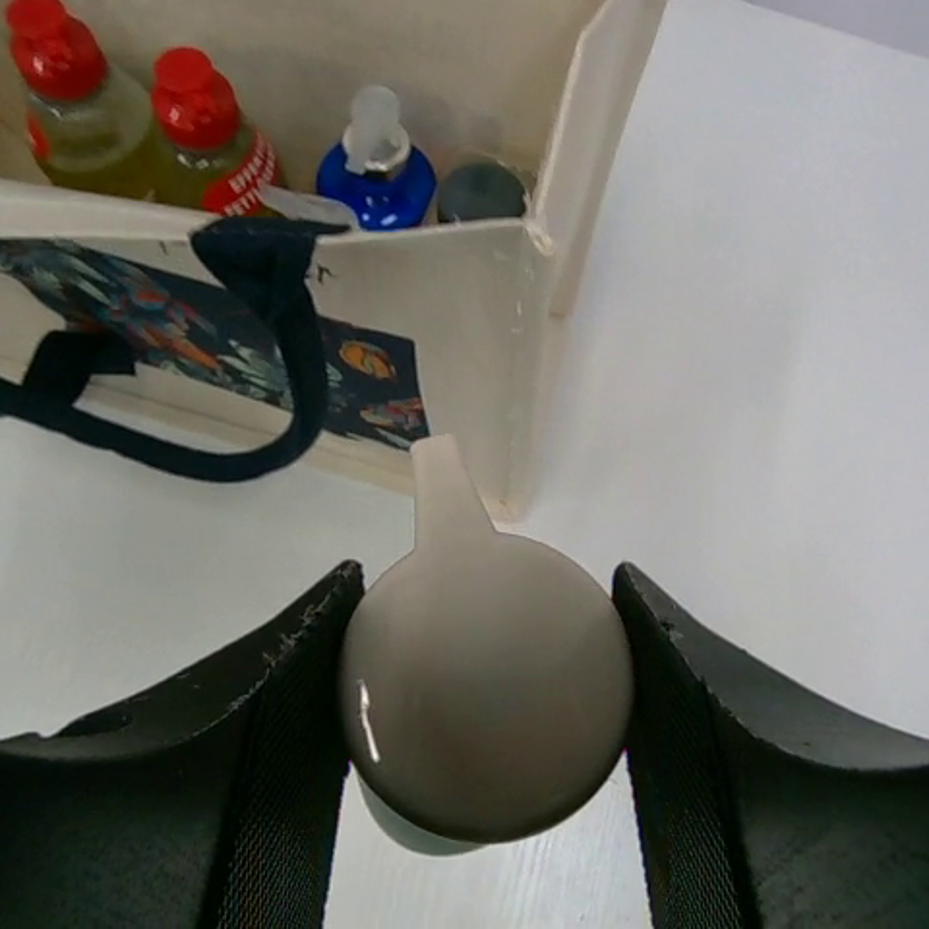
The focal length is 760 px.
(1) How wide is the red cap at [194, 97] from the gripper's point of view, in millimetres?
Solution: About 29 mm.
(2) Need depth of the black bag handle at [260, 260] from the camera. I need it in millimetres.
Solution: About 207 mm.
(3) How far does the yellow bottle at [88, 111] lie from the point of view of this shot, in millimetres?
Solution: About 290 mm.
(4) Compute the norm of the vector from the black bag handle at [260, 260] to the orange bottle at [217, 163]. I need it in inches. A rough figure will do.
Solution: About 4 in.
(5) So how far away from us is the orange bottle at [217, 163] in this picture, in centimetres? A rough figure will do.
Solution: About 29 cm.
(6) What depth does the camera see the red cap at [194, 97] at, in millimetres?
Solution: About 269 mm.
